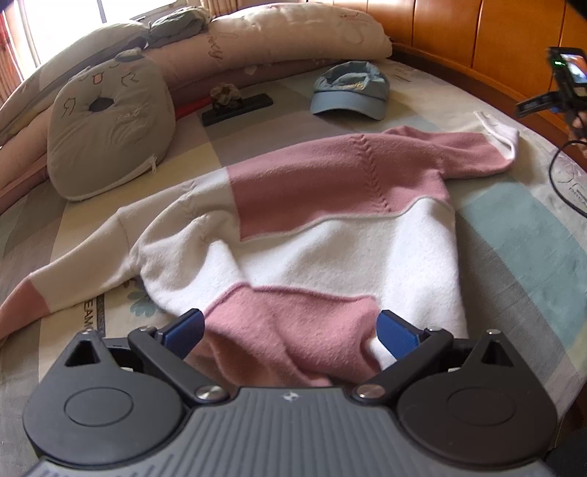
Input: Based on this photo, what's the distance between the blue cap near (x=348, y=91) and the pink-and-white sweater near (x=330, y=220)?
A) 0.212 m B) 0.346 m C) 0.566 m D) 0.130 m
Output: B
Input: In terms of depth, which comes first from the camera: the pink-and-white sweater near (x=330, y=220) or the blue cap near (x=348, y=91)?
A) the blue cap B) the pink-and-white sweater
Output: B
Input: I'm trying to figure out if the grey embroidered cushion near (x=110, y=124) or the bed near (x=521, y=235) is closer to the camera. Which?
A) the bed B) the grey embroidered cushion
Output: A
